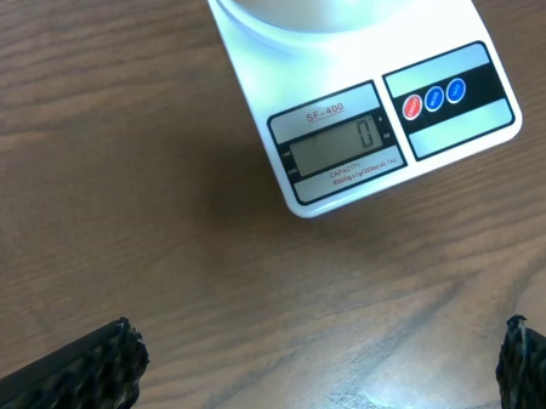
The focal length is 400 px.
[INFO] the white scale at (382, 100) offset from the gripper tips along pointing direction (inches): 6.5
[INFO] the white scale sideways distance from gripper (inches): right: 1.4
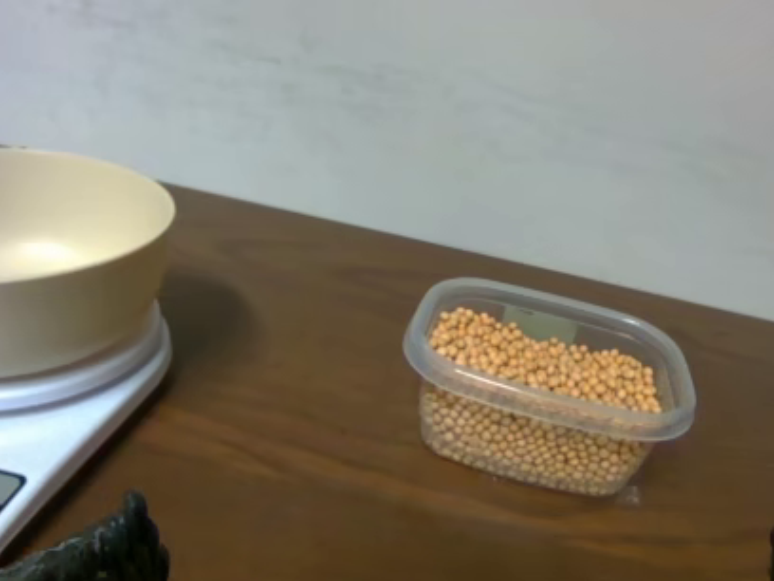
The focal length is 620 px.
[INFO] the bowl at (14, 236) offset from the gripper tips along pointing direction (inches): 11.0
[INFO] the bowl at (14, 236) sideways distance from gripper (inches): left: 10.4
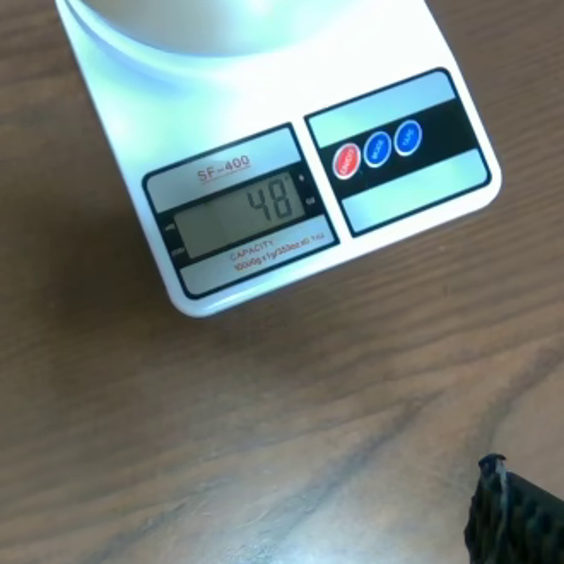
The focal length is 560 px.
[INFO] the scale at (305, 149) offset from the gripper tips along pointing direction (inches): 6.6
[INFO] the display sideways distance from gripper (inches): right: 0.5
